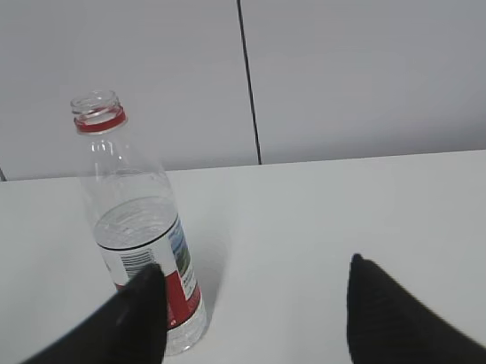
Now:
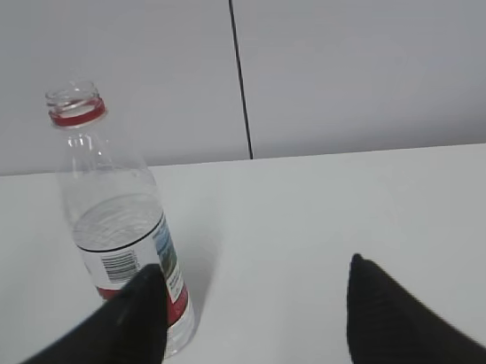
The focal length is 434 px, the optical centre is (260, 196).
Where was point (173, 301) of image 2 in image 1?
[186, 298]
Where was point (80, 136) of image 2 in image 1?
[102, 142]
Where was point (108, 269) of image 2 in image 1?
[127, 267]
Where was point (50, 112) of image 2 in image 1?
[75, 119]
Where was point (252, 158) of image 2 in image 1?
[260, 163]
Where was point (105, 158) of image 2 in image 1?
[125, 162]
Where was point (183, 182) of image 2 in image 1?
[194, 186]
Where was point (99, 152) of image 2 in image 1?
[120, 157]
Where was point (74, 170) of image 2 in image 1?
[97, 174]
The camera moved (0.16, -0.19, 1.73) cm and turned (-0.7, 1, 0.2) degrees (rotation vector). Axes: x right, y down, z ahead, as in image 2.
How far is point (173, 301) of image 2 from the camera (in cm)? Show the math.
Same point in image 1: (186, 298)
Lens distortion: small
Without the rotation = (186, 298) rotated by (0.7, -1, -0.2) degrees = (179, 293)
Parallax in y = 293 - 301 = -8 px, too small to triangulate
Depth by eye: about 34.3 cm
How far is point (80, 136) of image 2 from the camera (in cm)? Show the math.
Same point in image 1: (102, 142)
Lens distortion: small
Without the rotation = (102, 142) rotated by (0.7, -1, -0.2) degrees = (93, 137)
Parallax in x = 93 - 80 = 13 px
Pixels from centre = 93 - 260 = -167 px
Depth = (focal length * move right - pixels from centre * move ahead) / parallax = (434 * 0.16 - (-167) * 1.73) / 13 = (69.44 - (-288.91)) / 13 = 358.35 / 13 = 27.6 cm
